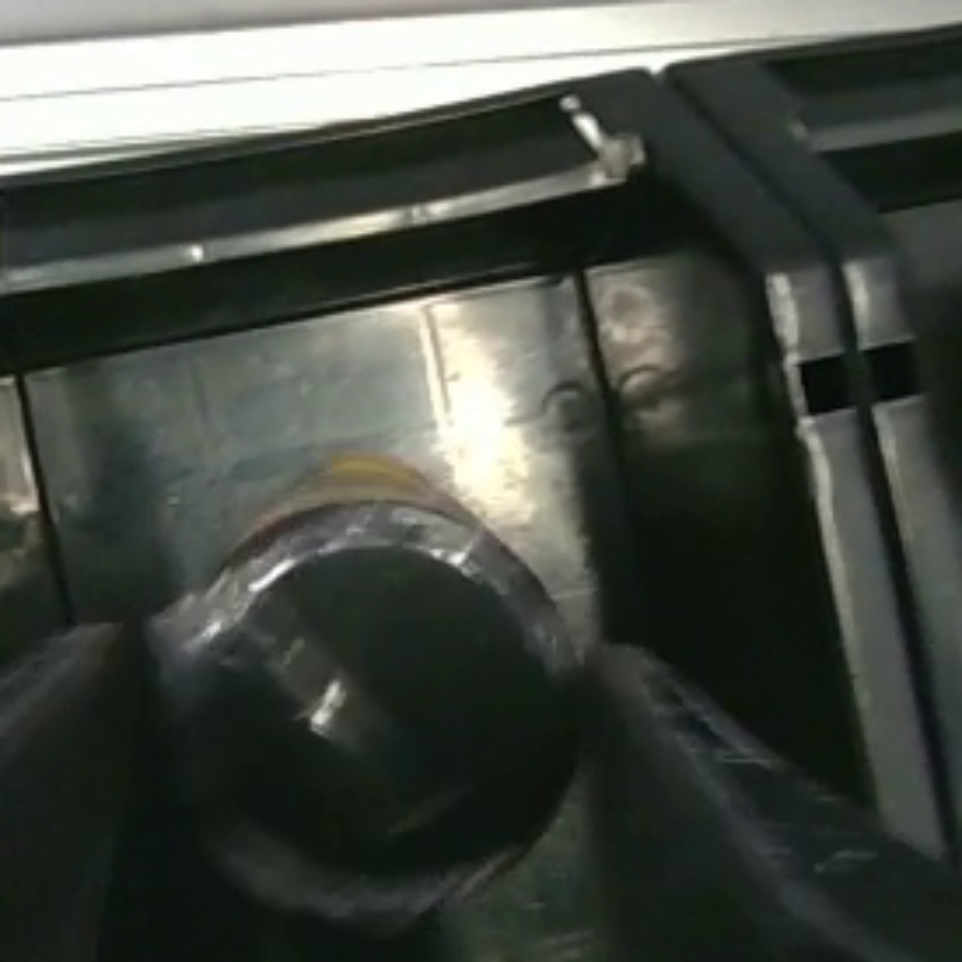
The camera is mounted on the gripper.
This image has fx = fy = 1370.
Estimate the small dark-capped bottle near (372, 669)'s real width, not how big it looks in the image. 4.3 centimetres
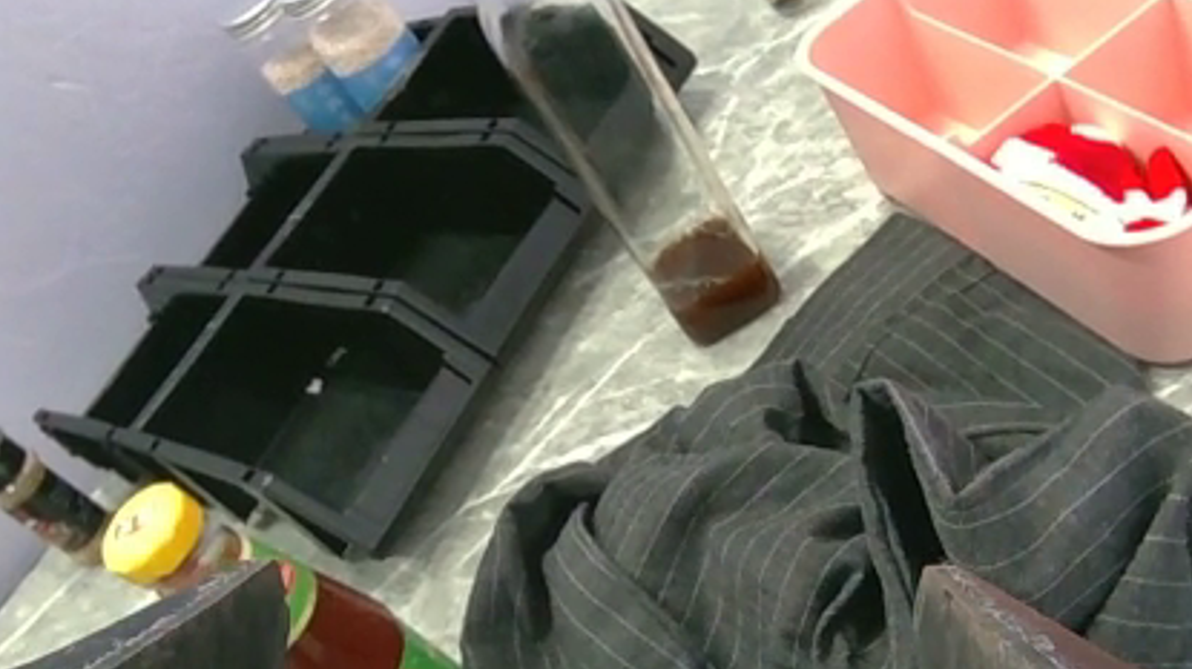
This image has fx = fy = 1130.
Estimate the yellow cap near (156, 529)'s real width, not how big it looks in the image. 3.3 centimetres
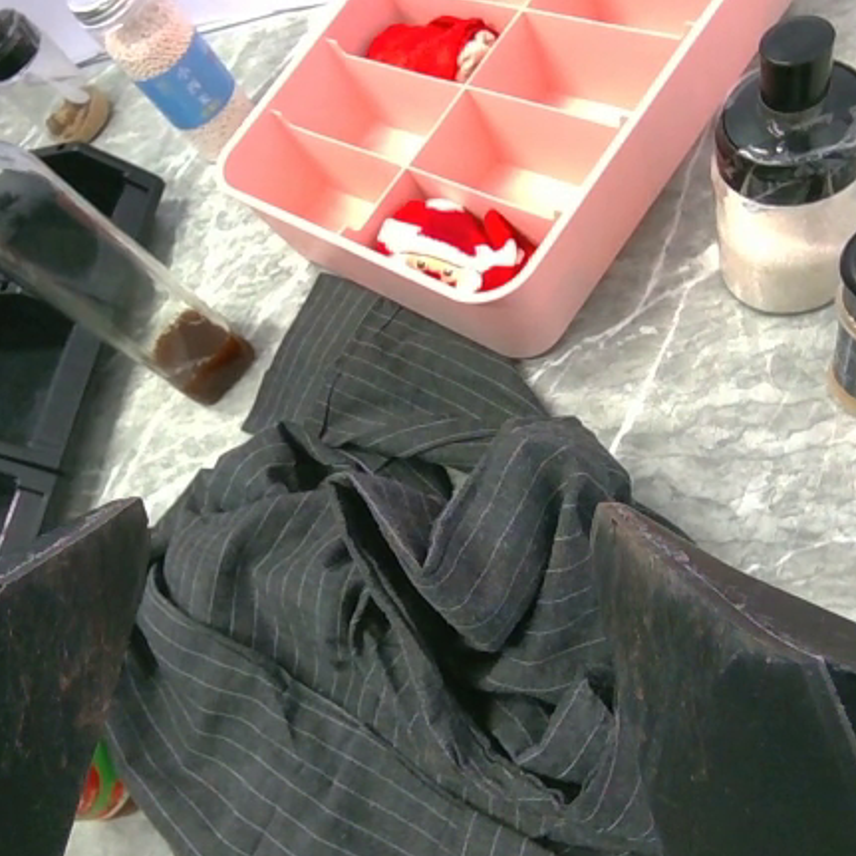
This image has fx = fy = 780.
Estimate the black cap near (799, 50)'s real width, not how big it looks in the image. 2.5 centimetres
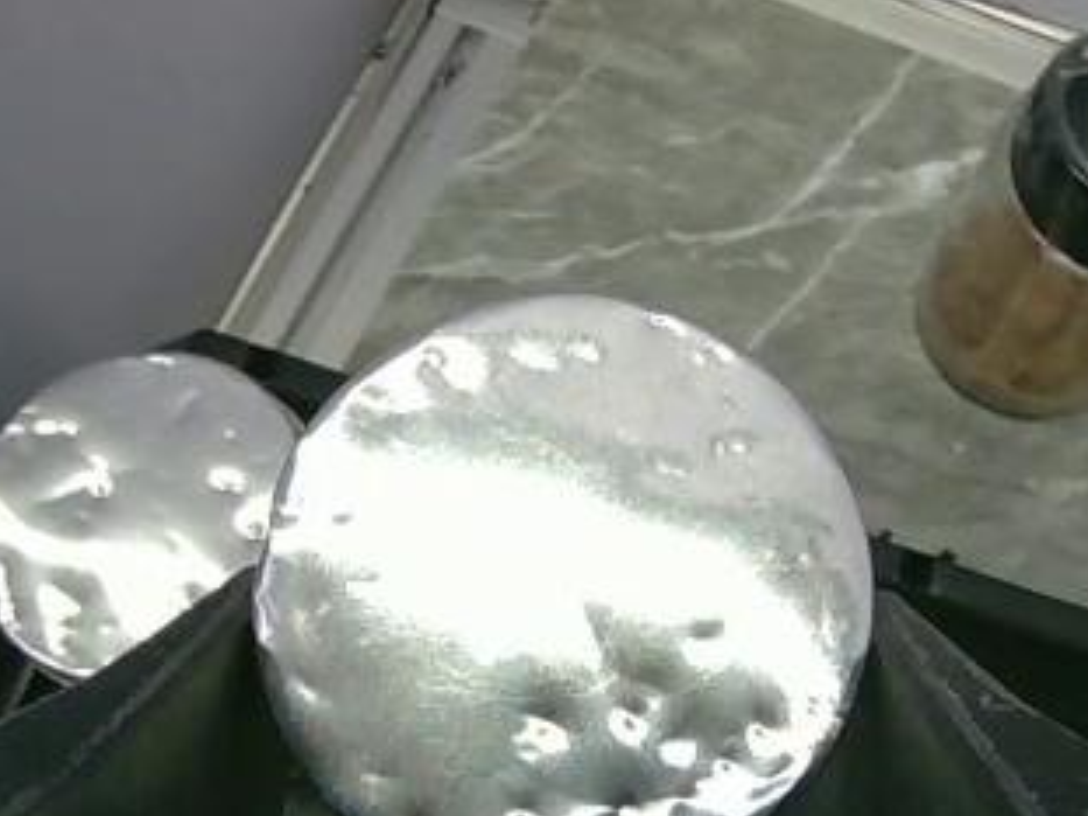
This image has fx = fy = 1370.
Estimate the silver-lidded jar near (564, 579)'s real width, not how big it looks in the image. 5.6 centimetres
